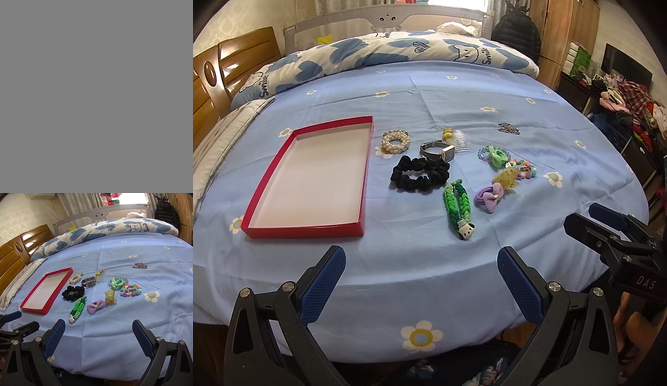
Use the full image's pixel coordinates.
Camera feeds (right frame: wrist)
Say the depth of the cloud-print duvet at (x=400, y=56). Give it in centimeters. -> Relative to the camera, the cloud-print duvet at (x=400, y=56) sits at a depth of 73.9 cm.
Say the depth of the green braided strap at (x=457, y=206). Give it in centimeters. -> Relative to the camera, the green braided strap at (x=457, y=206) sits at a depth of 24.9 cm.
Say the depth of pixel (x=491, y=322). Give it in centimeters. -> Relative to the camera, pixel (x=491, y=322) sits at a depth of 16.5 cm.
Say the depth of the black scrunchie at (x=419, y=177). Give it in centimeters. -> Relative to the camera, the black scrunchie at (x=419, y=177) sits at a depth of 26.9 cm.
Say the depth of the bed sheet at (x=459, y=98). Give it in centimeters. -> Relative to the camera, the bed sheet at (x=459, y=98) sits at a depth of 51.1 cm.
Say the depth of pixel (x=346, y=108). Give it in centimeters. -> Relative to the camera, pixel (x=346, y=108) sits at a depth of 46.0 cm.
